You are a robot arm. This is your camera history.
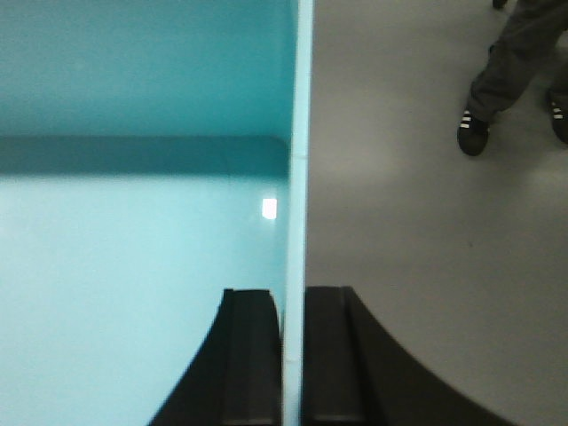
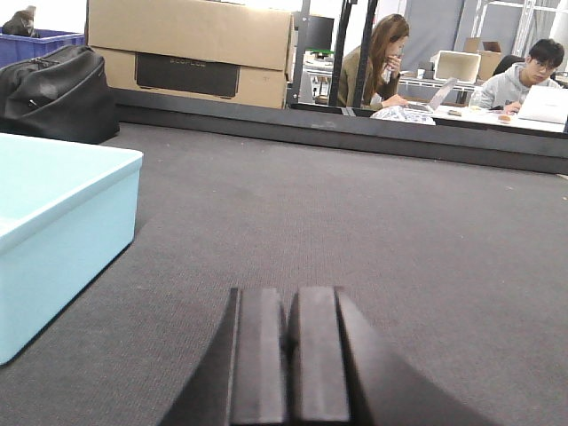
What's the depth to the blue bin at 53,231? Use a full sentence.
Seen from the camera, the blue bin at 53,231 lies at a depth of 33.4 centimetres.
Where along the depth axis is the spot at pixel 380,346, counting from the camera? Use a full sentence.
From the lens, the spot at pixel 380,346 is about 8.7 centimetres away.
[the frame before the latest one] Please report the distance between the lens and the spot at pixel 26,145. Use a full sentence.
From where the picture was taken, the spot at pixel 26,145 is about 25.1 centimetres away.
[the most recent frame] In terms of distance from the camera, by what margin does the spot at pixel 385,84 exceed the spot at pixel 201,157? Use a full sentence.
Measured from the camera, the spot at pixel 385,84 sits behind the spot at pixel 201,157 by 161.0 centimetres.
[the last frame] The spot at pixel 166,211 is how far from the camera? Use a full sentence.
The distance between the lens and the spot at pixel 166,211 is 59.6 centimetres.
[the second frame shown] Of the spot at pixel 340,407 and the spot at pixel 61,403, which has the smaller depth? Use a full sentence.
Checking the spot at pixel 340,407 against the spot at pixel 61,403, the one with less depth is the spot at pixel 340,407.
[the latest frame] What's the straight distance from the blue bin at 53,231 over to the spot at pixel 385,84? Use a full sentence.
The real-world distance between the blue bin at 53,231 and the spot at pixel 385,84 is approximately 235.9 centimetres.
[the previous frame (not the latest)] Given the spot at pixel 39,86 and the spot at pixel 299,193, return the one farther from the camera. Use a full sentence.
Comparing the spot at pixel 299,193 and the spot at pixel 39,86, the more distant object is the spot at pixel 39,86.
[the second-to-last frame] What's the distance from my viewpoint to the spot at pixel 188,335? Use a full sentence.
Along the camera's viewing axis, the spot at pixel 188,335 is 22.5 centimetres out.
